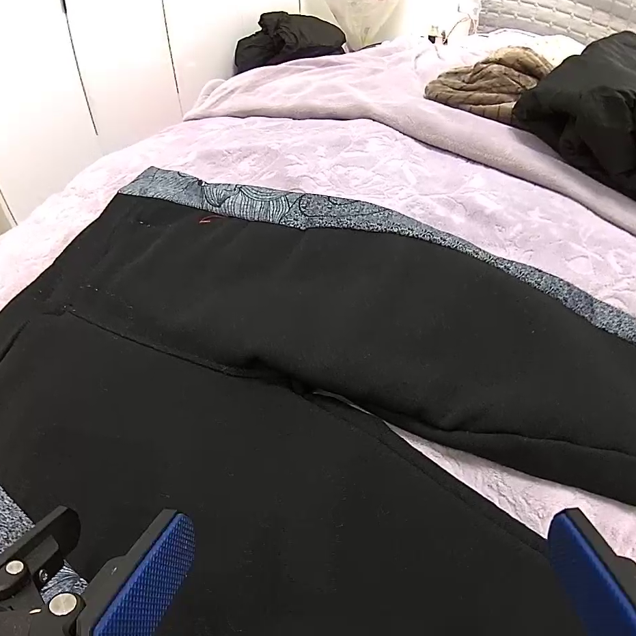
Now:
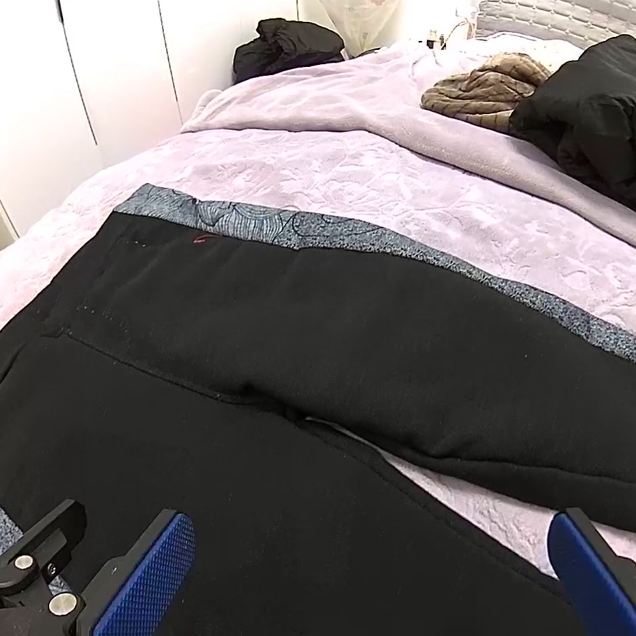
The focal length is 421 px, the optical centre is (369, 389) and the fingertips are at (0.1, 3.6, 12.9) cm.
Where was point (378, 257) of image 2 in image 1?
[385, 236]
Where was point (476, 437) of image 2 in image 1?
[484, 411]
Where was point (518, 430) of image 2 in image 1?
[525, 406]
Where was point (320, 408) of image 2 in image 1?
[327, 381]
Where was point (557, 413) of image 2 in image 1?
[564, 389]
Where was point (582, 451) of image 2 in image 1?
[589, 427]
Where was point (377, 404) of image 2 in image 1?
[384, 378]
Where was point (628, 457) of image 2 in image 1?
[634, 432]
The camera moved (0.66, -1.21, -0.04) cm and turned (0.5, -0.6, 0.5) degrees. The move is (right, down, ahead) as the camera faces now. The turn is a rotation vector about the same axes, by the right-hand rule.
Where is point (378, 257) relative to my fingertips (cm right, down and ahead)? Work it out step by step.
Same point in image 1: (385, 236)
Lens distortion: too large to triangulate
Estimated depth ~ 28.3 cm
Right of the camera ~ 0.6 cm
Down from the camera ~ -9.2 cm
From the fingertips = (right, down, depth) - fingertips = (0.6, -9.2, 28.3) - (0.1, 3.6, 12.9) = (0.5, -12.8, 15.4) cm
Between the fingers? no
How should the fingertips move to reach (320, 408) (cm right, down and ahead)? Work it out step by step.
Same point in image 1: (327, 381)
Lens distortion: small
Without the rotation = (327, 381) rotated by (-0.5, 0.6, -0.5) degrees = (331, 385)
Shift in y = 385 - 408 = -23 px
Pixels from centre = 385 - 389 = -4 px
Depth = (focal length * move down - pixels from centre * move ahead) / shift = (421 * (-1.21) - (-4) * (-0.04)) / (-23) = (-509.41 - 0.16) / (-23) = -509.57 / (-23) = 22.2 cm
Right of the camera = (x - centre x) * depth / focal length = (320 - 369) * 22.2 / 421 = -2.6 cm
Down from the camera = (y - centre y) * depth / focal length = (408 - 389) * 22.2 / 421 = 1.0 cm
From the fingertips = (right, down, depth) - fingertips = (-2.6, 1.0, 22.2) - (0.1, 3.6, 12.9) = (-2.7, -2.6, 9.3) cm
Between the fingers? no
